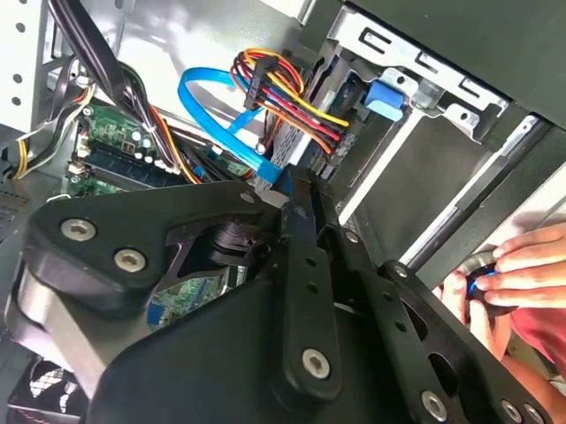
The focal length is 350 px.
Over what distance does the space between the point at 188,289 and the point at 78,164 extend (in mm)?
190

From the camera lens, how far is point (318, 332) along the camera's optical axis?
6.9 cm

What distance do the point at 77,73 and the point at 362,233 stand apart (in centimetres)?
24.2

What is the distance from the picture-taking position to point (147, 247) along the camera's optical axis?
74 millimetres

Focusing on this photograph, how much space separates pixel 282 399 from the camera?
0.195 ft

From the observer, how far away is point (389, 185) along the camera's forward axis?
0.914ft

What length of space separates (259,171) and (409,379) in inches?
4.24

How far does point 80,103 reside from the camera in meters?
0.279

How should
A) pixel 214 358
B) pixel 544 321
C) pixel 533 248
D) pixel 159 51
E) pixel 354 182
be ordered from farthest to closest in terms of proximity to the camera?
pixel 544 321 → pixel 533 248 → pixel 159 51 → pixel 354 182 → pixel 214 358

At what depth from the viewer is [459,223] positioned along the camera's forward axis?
177 mm

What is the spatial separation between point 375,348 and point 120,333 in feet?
0.177

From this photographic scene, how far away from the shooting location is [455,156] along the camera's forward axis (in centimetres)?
21.2

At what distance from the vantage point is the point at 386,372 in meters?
0.072

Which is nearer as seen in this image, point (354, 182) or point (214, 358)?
point (214, 358)

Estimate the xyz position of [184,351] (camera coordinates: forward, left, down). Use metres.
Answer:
(0.062, 0.017, 0.025)

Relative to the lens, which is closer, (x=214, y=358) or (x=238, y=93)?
(x=214, y=358)

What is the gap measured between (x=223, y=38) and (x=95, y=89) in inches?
4.56

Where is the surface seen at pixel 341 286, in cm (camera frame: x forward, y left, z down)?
(10.8, -1.9, 2.4)

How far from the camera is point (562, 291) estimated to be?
36.0cm

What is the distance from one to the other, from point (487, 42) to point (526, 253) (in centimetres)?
33.4

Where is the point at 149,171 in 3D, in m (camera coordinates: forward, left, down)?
(0.312, 0.117, -0.034)

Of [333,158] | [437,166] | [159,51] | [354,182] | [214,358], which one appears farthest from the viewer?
[159,51]
